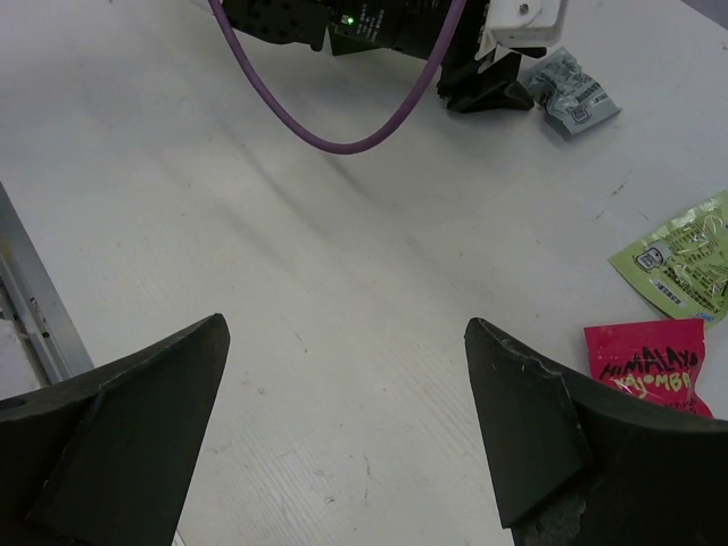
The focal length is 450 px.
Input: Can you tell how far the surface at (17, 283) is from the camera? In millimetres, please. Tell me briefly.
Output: Along the camera's viewing axis, the surface at (17, 283) is 423 millimetres out.
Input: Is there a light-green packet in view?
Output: Yes
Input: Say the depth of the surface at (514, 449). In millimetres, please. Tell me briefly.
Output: The surface at (514, 449) appears at a camera distance of 105 millimetres.
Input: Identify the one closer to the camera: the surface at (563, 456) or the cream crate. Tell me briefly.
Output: I can't tell, because I don't see any cream crate.
